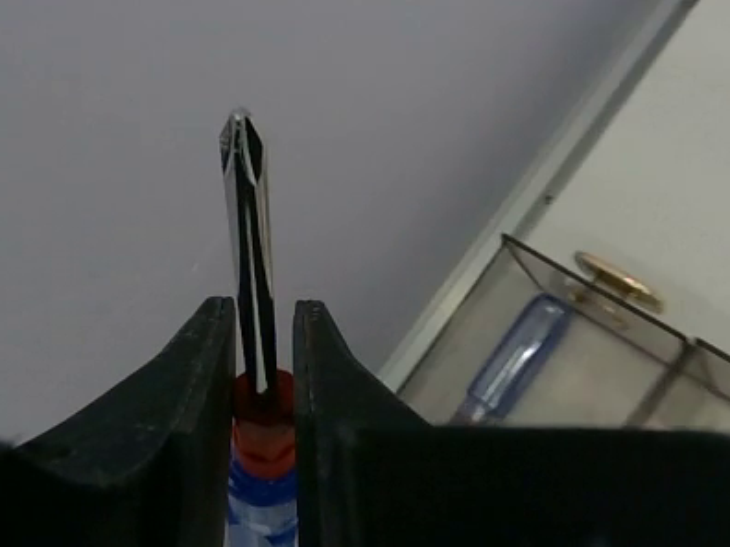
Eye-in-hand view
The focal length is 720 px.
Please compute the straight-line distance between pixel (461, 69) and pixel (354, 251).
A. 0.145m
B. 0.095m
B
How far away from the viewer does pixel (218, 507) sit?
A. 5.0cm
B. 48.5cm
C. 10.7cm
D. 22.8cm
C
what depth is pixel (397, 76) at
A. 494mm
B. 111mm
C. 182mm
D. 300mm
D
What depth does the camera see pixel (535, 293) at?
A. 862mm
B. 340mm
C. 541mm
B
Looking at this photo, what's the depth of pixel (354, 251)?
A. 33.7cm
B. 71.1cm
A
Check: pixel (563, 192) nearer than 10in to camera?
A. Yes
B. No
B
